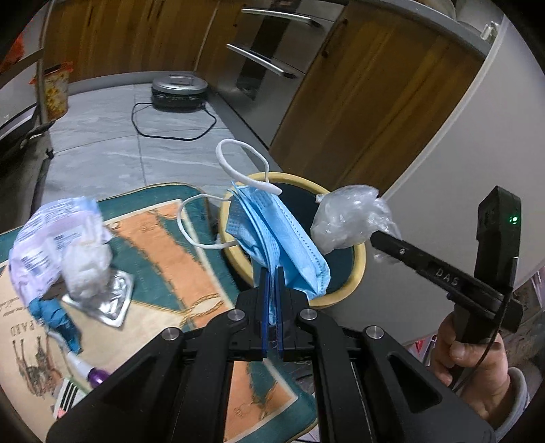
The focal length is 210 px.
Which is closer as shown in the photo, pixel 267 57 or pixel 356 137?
pixel 356 137

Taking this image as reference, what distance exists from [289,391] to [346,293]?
0.528 feet

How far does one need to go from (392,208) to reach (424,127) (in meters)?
0.206

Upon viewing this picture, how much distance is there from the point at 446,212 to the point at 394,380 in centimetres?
33.5

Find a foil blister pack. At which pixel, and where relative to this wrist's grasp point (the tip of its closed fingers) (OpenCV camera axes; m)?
(112, 303), offset (-0.179, 0.056, 0.046)

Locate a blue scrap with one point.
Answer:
(55,317)

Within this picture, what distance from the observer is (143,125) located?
749 mm

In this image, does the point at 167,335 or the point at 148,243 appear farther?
the point at 148,243

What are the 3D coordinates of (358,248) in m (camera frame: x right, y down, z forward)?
(0.159, 0.044, 0.351)

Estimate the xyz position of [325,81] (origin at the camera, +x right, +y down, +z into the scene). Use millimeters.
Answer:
(156, -398, 476)

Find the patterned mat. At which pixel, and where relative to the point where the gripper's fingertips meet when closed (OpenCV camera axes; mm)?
[177, 245], offset (-124, -5, 132)

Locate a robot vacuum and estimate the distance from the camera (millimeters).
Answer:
(179, 92), 852 millimeters

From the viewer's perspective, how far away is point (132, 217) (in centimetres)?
25.6

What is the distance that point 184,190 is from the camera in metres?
0.327

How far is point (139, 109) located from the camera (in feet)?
2.674

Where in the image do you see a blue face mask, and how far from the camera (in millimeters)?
[273, 228], 121 millimeters

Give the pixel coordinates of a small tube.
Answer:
(85, 368)

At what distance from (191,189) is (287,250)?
0.276 metres

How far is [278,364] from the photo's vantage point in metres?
0.216

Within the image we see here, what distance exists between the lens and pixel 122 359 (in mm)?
151

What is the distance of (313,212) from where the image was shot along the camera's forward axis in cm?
43.3

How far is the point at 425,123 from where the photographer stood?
317 mm

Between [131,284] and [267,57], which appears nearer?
[131,284]
